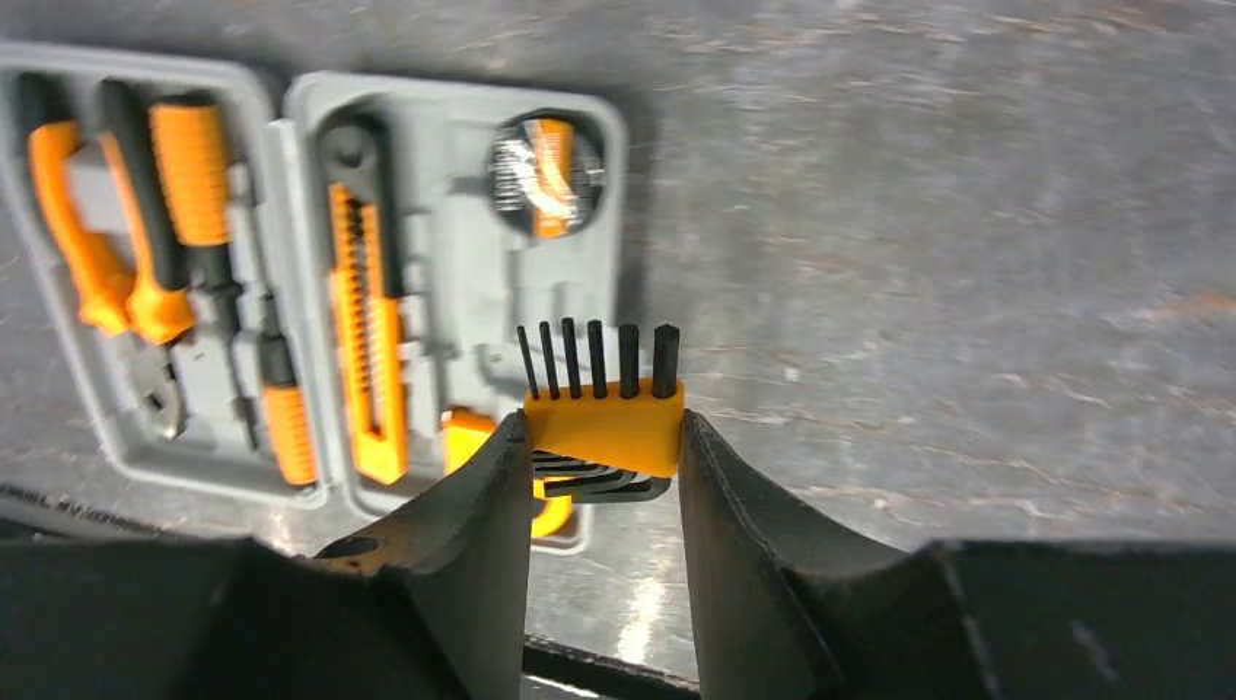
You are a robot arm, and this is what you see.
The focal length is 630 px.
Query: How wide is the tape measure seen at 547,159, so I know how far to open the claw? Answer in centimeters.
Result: It's about 4.1 cm across.
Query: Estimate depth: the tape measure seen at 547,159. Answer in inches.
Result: 8.7 in from the camera.
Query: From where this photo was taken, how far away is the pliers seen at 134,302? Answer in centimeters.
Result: Close to 26.6 cm.
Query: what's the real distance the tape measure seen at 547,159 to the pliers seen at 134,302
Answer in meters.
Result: My estimate is 0.192 m.
